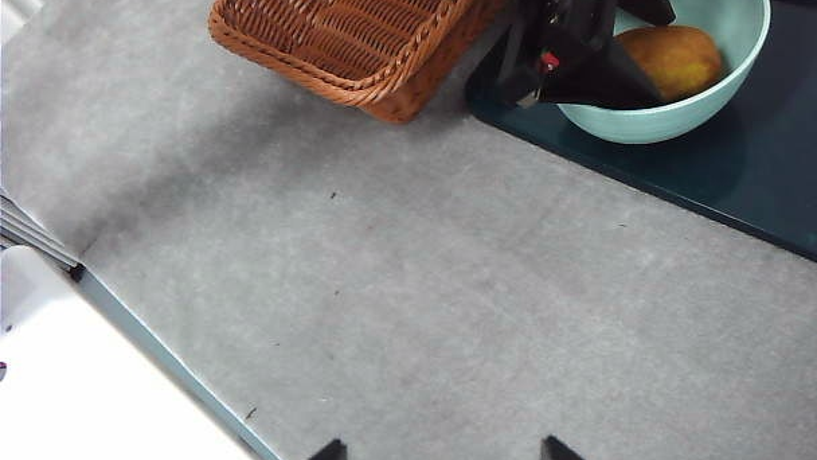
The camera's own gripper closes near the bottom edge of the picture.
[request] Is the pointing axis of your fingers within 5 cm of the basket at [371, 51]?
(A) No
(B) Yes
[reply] (A) No
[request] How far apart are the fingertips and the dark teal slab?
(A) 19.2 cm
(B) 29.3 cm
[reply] (B) 29.3 cm
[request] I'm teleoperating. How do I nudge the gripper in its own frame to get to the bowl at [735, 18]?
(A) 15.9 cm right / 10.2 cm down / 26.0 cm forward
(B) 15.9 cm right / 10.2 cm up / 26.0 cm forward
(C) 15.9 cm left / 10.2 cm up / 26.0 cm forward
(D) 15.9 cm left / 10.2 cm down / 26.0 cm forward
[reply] (B) 15.9 cm right / 10.2 cm up / 26.0 cm forward
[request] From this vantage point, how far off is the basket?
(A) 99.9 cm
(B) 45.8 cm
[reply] (B) 45.8 cm
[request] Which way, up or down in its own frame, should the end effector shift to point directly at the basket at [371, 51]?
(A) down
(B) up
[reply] (B) up
